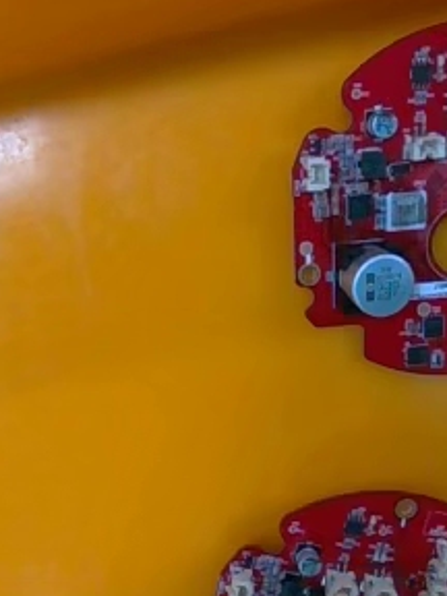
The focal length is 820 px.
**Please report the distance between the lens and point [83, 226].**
Estimated at 0.216 meters.

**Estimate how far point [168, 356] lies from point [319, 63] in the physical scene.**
approx 0.085 meters

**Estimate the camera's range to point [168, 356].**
0.222 meters from the camera.

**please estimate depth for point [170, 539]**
Its depth is about 0.226 meters.

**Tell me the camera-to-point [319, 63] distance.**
It's about 0.219 meters away.

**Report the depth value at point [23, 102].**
Point [23, 102] sits about 0.211 meters away.

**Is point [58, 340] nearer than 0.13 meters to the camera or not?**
no

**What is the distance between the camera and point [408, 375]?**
Looks like 0.231 meters.

